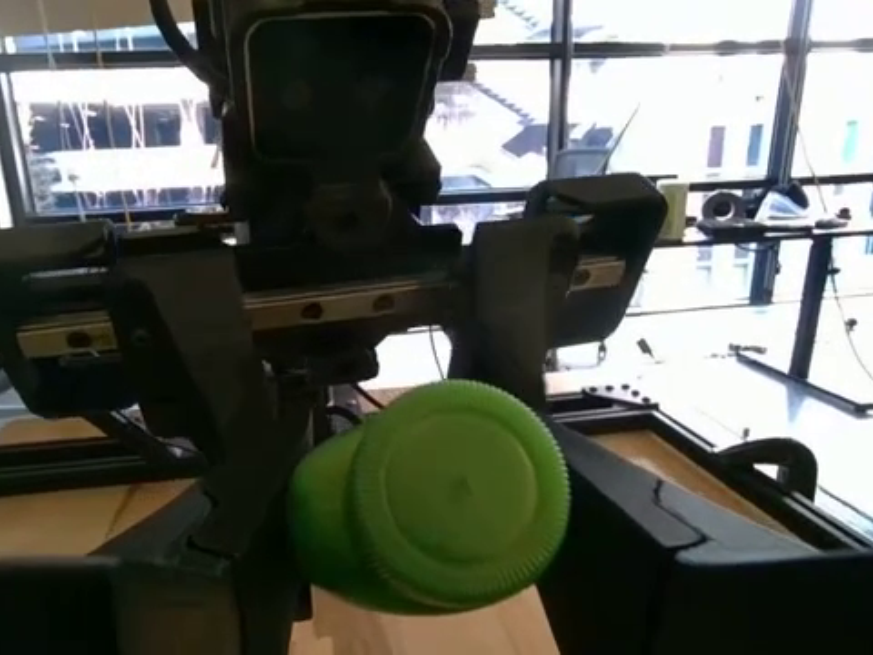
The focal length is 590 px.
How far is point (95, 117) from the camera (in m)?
3.07
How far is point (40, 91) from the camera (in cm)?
300.4
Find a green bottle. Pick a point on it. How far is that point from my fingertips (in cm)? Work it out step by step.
Where the fingertips would meet: at (418, 426), depth ≈ 10.9 cm
Green bottle: at (428, 493), depth ≈ 6.7 cm
Forward = object depth - fingertip depth = 6.7 - 10.9 = -4.2 cm
Right of the fingertips ≈ -0.3 cm
Down from the fingertips ≈ 0.1 cm
Distance = √(forward² + right² + down²) = √((-4.2)² + (-0.3)² + 0.1²) = 4.2 cm
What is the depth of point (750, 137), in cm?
352.0
